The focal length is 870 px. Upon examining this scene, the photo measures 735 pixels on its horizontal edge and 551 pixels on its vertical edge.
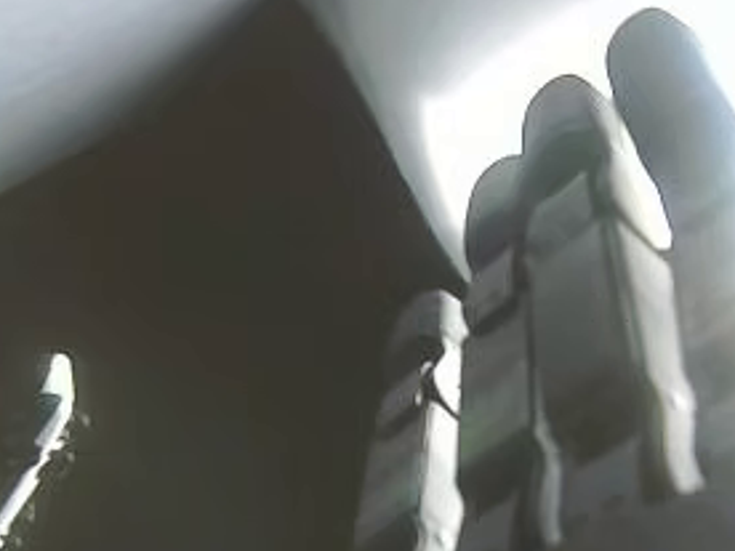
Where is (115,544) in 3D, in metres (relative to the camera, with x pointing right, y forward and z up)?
(-0.249, 0.870, -0.265)

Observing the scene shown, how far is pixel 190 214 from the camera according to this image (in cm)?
94.6

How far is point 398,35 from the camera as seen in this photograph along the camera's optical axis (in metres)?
0.650

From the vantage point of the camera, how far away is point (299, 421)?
3.024ft

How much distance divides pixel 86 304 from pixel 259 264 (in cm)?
17.2

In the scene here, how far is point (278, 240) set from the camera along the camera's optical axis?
941 mm

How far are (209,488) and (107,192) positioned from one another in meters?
0.310

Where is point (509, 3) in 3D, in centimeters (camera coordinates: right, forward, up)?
(9.0, 58.0, 16.5)

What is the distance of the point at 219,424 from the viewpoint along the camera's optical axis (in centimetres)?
91.2

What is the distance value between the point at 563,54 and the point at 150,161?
50.1cm

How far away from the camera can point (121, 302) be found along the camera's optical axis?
3.036 feet

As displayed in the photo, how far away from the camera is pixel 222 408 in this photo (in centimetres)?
91.6

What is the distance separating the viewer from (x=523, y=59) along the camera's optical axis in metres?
0.601

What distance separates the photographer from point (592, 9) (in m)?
0.554

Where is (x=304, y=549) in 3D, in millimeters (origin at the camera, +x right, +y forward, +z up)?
(-68, 895, -284)
